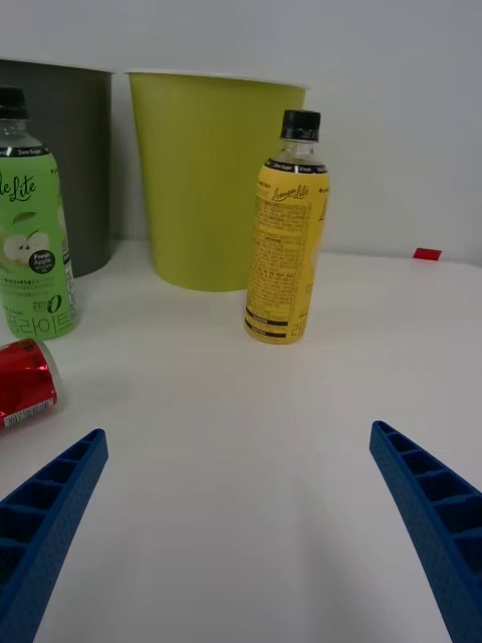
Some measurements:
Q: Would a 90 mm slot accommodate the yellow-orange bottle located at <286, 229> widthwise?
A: yes
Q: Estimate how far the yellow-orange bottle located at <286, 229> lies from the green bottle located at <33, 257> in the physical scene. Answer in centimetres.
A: ~21.3 cm
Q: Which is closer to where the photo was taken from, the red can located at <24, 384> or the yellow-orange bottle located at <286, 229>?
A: Going with the red can.
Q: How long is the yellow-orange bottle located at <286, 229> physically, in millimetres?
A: Estimated 204 mm.
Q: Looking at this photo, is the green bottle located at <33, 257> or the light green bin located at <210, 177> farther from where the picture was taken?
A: The more distant is the light green bin.
